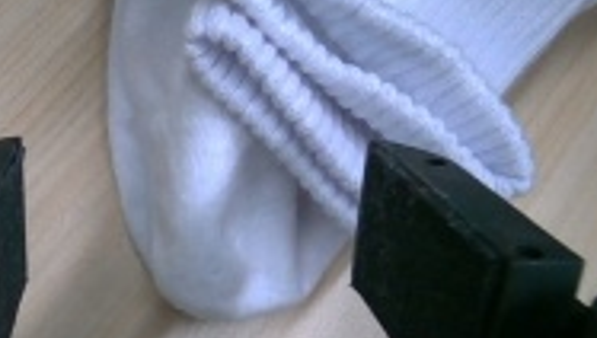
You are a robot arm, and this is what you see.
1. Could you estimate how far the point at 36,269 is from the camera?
13 cm
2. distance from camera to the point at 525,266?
8 cm
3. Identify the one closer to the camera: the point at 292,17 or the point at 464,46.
The point at 292,17
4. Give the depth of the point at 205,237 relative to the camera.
14 cm
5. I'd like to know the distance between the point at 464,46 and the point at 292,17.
5 cm
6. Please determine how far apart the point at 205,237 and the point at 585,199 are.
11 cm
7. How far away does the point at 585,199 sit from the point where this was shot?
20 cm
